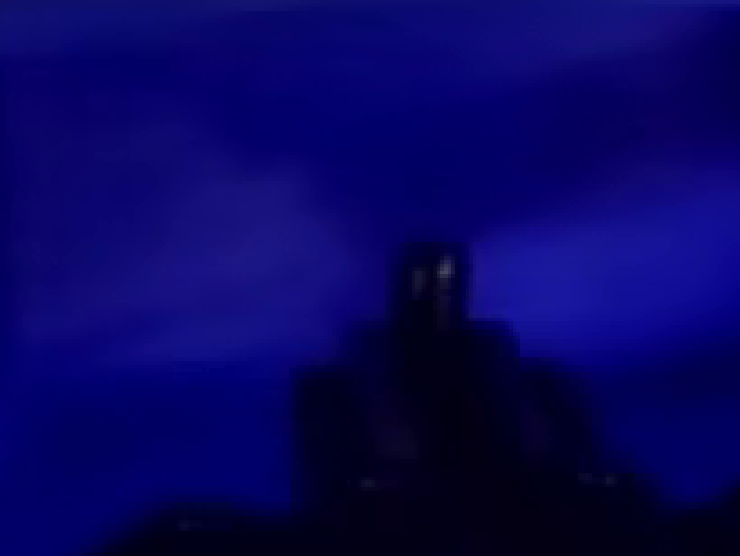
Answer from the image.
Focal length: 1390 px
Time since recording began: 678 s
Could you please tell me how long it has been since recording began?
It has been 678 seconds since recording began.
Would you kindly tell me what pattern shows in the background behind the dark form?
It has soft, hazy patches and bands of lighter and darker shades.
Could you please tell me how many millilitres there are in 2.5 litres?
2,500 millilitres
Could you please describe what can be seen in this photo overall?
The photo is very dark and blurry, with a deep blue background filling most of the view. A nearly black form rises from the bottom edge, with a few faint pale spots on it. It is too unclear to say for certain what the object is.
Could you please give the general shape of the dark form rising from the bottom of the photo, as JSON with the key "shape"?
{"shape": "stepped, narrowing towards the top"}
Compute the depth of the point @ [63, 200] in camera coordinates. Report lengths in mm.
About 220 millimeters
